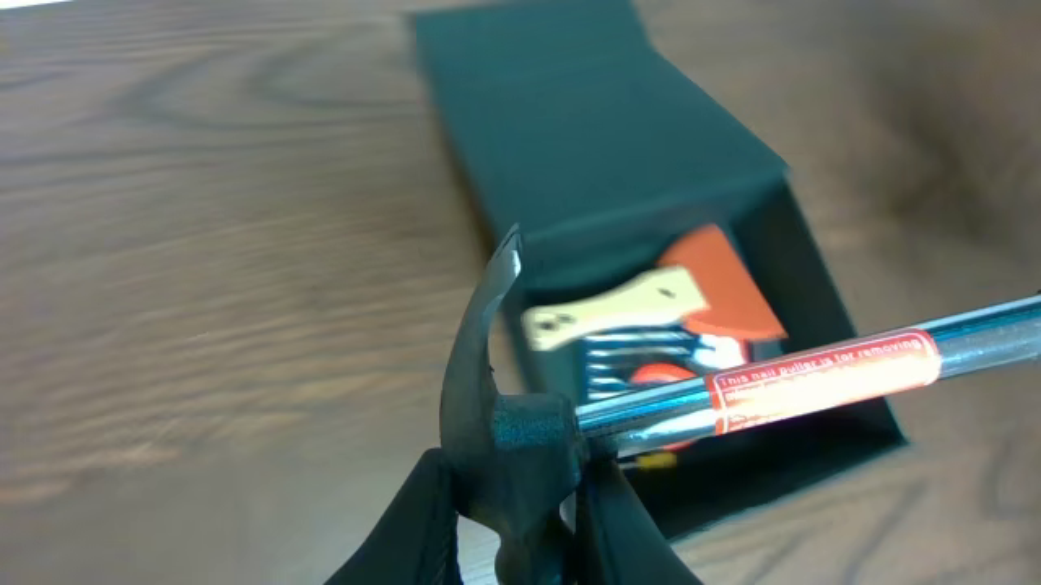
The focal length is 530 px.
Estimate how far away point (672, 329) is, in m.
0.363
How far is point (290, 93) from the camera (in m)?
0.396
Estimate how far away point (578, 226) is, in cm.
31.6
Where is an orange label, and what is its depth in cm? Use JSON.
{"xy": [804, 382], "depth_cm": 9.1}
